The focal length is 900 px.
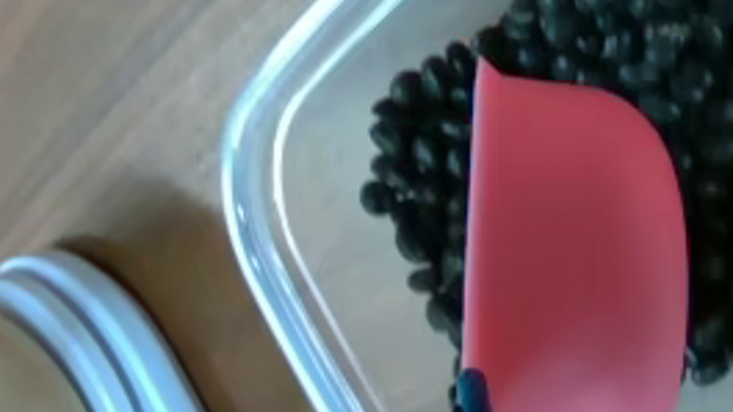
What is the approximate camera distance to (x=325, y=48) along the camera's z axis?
0.596 ft

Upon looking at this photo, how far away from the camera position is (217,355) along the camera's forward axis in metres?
0.376

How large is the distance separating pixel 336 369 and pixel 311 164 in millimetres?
47

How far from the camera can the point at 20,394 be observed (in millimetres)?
357

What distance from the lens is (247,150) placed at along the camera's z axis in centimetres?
20.1

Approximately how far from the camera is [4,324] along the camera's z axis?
38.3 cm

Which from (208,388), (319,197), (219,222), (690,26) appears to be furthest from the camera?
(208,388)

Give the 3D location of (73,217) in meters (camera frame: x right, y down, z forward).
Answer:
(-0.127, 0.004, 0.421)

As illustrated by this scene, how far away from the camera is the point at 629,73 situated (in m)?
0.178

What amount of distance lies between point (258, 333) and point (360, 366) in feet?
0.477

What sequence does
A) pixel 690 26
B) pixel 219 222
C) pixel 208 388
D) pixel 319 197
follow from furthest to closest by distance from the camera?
pixel 208 388, pixel 219 222, pixel 319 197, pixel 690 26

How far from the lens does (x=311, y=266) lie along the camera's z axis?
0.702 feet

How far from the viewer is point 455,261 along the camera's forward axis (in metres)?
0.218

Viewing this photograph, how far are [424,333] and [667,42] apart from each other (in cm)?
9.1

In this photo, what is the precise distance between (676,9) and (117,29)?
241 millimetres

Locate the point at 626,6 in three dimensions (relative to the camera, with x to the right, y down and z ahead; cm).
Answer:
(5.2, -4.0, 17.3)

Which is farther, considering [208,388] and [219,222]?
[208,388]

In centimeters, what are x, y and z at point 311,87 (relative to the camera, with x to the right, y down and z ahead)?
(-1.1, -2.5, 19.2)

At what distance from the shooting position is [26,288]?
39.5cm

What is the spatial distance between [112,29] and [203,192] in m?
0.072

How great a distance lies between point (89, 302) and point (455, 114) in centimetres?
22.9
